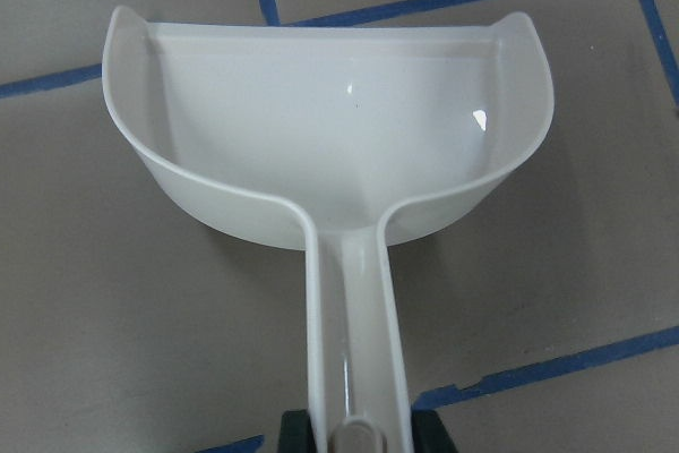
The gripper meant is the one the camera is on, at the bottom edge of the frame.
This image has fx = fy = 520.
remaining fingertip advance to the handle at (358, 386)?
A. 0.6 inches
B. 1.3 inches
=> A.
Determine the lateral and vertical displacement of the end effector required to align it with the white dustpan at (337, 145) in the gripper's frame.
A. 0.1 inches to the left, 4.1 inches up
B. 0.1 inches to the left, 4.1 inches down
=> A.
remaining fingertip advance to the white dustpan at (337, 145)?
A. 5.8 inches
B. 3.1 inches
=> A.
